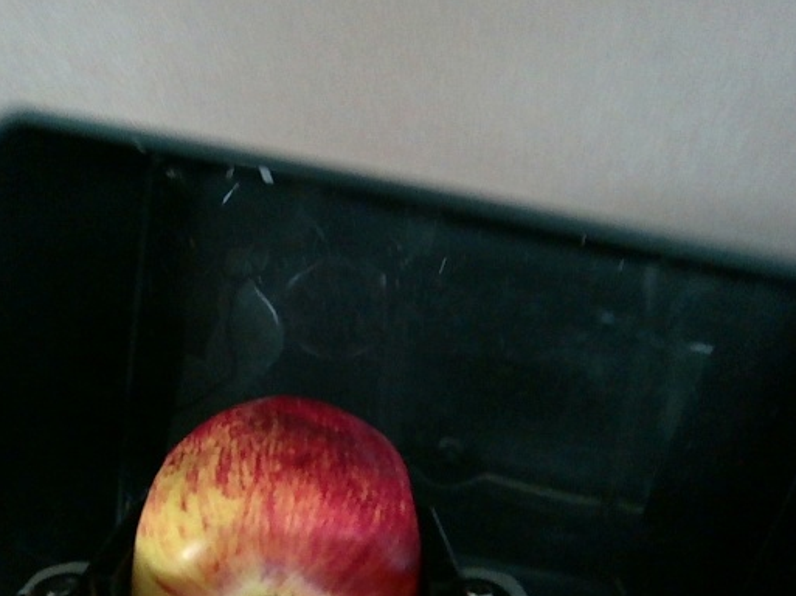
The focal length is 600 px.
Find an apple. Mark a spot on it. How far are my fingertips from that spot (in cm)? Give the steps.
Where the fingertips would meet: pixel (283, 550), depth ≈ 16.4 cm
Apple: pixel (276, 551), depth ≈ 11.6 cm
Ahead = object depth - fingertip depth = 11.6 - 16.4 = -4.8 cm
Right of the fingertips ≈ 0.2 cm
Down from the fingertips ≈ -1.8 cm
Straight-line distance = sqrt(ahead^2 + right^2 + down^2) = sqrt((-4.8)^2 + 0.2^2 + (-1.8)^2) = 5.1 cm
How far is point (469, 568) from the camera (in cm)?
28.8
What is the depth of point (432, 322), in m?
0.26
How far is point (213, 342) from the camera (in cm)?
26.9
